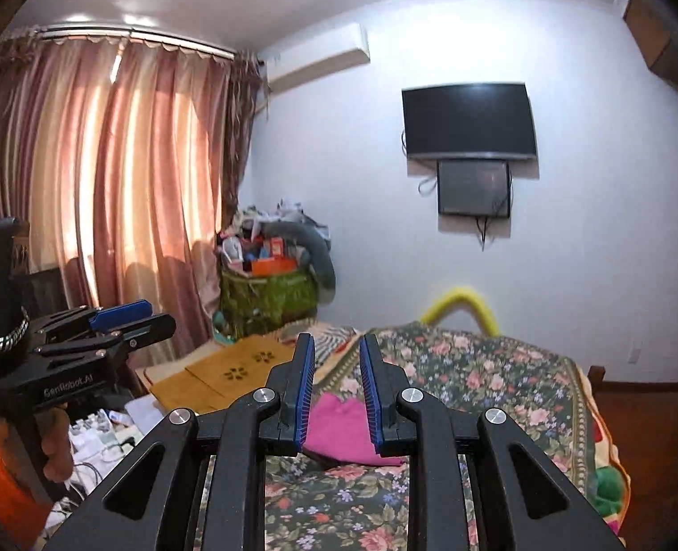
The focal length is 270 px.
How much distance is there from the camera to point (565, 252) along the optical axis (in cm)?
110.3

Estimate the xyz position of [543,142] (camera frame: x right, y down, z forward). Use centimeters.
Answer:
(110.0, -71.3, 103.9)

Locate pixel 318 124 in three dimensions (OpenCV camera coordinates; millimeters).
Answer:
(-144, -1075, 1740)

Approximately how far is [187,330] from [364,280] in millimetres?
1223

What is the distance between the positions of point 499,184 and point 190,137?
2.00 metres

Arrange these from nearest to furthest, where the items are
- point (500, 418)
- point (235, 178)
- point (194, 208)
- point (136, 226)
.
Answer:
point (500, 418), point (136, 226), point (194, 208), point (235, 178)

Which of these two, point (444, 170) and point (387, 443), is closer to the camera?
point (387, 443)

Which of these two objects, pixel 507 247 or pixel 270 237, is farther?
pixel 270 237

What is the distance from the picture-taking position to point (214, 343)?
1328 mm

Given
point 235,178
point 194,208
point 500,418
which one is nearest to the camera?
point 500,418

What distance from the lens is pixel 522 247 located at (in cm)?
124.1

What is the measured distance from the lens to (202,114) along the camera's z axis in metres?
1.64

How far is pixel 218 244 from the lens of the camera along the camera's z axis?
187.7 centimetres

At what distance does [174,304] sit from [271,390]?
5.829 feet

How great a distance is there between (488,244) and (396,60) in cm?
128.2

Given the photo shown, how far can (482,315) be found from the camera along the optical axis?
141.6 centimetres

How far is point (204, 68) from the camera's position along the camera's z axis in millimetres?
1529

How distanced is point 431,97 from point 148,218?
5.970 ft

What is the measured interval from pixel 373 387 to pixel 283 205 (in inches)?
76.76

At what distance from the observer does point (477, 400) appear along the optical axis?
604 millimetres

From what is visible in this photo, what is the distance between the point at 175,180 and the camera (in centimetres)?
150.9

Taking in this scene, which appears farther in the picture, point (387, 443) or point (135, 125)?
point (135, 125)

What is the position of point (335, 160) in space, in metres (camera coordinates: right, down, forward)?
(-0.021, -0.775, 1.736)
